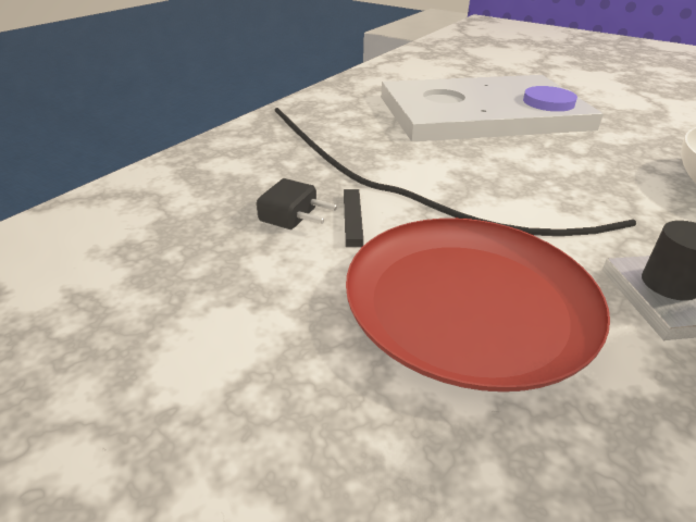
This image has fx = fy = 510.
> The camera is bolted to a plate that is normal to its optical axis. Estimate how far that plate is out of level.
53°.
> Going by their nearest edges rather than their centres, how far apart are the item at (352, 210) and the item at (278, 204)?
0.6 cm.
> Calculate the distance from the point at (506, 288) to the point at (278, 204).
15.2 cm.
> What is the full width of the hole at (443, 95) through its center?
4.2 cm.
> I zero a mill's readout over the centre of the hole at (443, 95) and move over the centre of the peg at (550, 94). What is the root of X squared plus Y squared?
10.2 cm.
